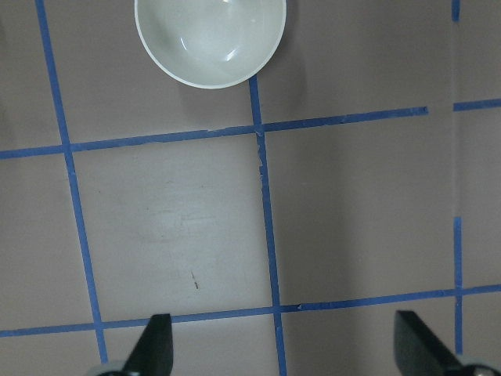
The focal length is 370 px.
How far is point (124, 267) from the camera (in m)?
0.483
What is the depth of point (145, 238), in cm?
47.5
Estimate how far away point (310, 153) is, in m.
0.454
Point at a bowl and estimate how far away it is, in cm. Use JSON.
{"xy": [209, 43], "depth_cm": 43.2}
